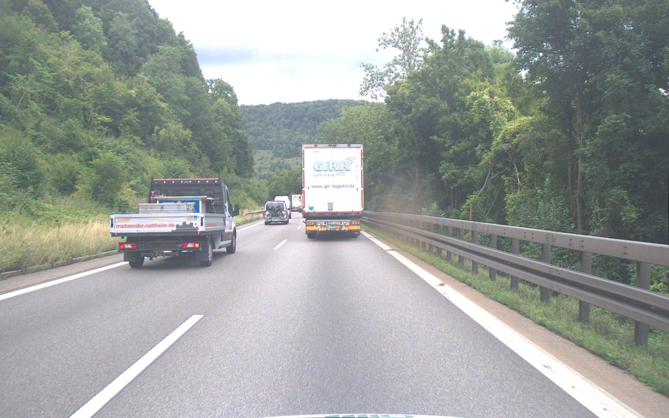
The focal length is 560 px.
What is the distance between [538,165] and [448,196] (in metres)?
19.6

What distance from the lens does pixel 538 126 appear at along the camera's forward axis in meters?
22.4

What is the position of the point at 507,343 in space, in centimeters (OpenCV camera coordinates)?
(190, 149, 639)

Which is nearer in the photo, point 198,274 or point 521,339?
point 521,339

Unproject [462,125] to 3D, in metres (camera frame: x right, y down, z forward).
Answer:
(6.86, -4.29, 31.58)

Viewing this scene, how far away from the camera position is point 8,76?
79.0 metres

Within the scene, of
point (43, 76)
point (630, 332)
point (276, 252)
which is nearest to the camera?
point (630, 332)

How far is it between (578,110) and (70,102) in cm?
6780

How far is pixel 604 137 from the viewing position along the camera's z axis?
1509cm

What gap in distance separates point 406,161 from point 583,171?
109 ft

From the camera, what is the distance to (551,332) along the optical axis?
276 inches

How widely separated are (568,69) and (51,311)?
15.4 m

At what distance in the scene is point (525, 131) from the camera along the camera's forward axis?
27.3 metres

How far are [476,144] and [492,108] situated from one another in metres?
2.48

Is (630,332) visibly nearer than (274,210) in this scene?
Yes

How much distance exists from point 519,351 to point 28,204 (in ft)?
70.7

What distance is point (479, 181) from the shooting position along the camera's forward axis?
1204 inches

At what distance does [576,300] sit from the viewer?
8.03m

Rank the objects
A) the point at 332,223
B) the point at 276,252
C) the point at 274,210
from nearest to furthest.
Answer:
the point at 276,252 < the point at 332,223 < the point at 274,210

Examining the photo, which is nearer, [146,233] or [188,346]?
[188,346]

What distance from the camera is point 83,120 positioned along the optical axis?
235ft

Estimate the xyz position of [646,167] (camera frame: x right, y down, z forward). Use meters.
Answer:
(9.36, -1.10, 17.19)

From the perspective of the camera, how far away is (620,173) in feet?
50.8
